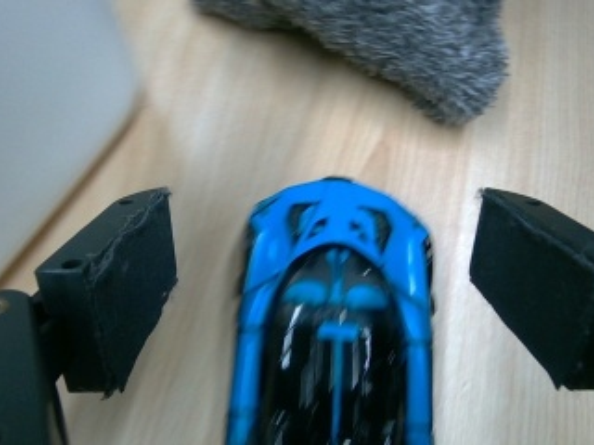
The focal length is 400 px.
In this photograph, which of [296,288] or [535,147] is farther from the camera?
[535,147]

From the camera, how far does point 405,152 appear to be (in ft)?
0.602

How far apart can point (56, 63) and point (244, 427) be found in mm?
136

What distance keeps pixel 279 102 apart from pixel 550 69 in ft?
0.455

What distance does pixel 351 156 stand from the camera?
182mm

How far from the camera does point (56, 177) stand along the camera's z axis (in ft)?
0.521

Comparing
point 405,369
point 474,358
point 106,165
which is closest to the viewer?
point 405,369

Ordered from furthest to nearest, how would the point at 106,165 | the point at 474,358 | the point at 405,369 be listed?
the point at 106,165, the point at 474,358, the point at 405,369

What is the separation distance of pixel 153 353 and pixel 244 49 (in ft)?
0.497

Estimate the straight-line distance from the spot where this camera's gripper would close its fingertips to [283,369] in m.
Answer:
0.046

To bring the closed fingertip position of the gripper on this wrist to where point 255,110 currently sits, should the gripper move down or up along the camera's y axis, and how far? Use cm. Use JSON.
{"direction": "up", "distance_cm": 5.5}

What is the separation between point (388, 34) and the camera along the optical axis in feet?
0.555

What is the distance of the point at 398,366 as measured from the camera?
4.94 inches

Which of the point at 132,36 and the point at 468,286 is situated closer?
the point at 468,286

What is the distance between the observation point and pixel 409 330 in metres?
0.130

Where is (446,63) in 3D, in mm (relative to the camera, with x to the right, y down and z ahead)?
(63, -67, 168)

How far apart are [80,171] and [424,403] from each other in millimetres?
157

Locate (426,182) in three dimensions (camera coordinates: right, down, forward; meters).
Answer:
(0.057, -0.018, 0.178)

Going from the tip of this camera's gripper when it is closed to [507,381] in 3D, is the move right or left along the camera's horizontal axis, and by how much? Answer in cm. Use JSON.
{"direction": "right", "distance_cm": 6.7}

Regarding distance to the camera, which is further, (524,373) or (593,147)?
(593,147)

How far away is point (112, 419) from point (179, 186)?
9.4 cm

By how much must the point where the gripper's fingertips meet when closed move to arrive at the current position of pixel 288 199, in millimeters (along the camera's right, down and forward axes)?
(-13, -11, 42)

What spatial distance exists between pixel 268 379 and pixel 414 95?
0.146 metres

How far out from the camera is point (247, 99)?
0.637 feet

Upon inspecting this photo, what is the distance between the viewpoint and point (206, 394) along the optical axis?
0.474ft

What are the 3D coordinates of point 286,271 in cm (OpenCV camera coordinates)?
(-0.4, 1.7, 13.9)

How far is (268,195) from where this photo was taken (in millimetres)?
175
